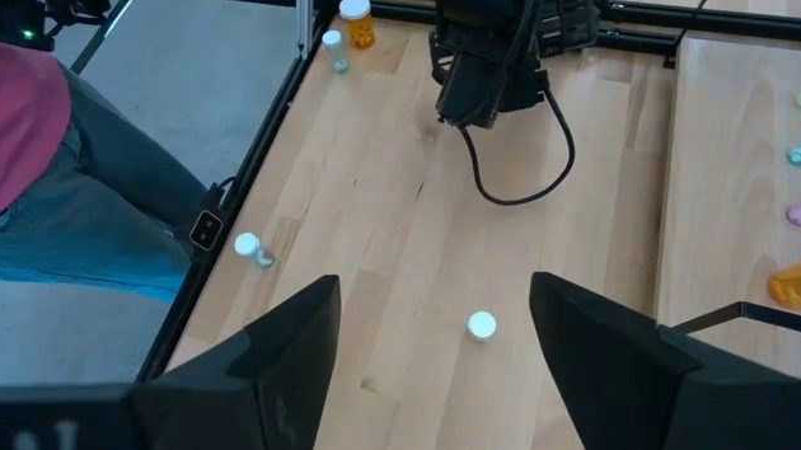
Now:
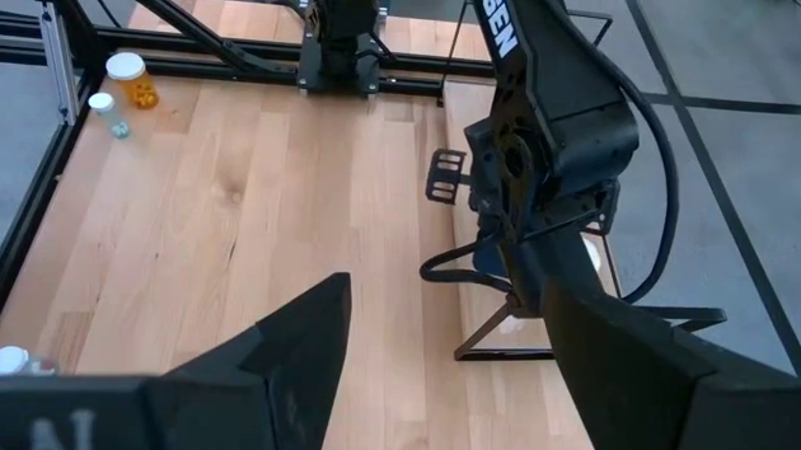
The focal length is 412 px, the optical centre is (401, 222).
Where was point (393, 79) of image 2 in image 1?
[616, 32]
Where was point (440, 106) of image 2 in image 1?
[669, 66]
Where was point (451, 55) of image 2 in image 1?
[701, 6]
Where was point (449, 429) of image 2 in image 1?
hidden
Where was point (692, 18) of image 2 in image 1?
out of view
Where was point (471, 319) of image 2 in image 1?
[665, 311]
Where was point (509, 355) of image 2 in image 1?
hidden
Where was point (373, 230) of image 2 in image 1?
[563, 194]
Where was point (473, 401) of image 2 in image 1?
hidden
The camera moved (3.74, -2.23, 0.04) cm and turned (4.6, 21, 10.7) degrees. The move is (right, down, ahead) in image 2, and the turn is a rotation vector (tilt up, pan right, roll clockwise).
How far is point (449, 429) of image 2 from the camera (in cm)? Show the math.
In image 1: hidden, so can't triangulate
Estimated depth ≈ 45.1 cm
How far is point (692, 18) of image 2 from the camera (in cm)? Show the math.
In image 1: out of view, so can't triangulate
Estimated depth ≈ 238.2 cm
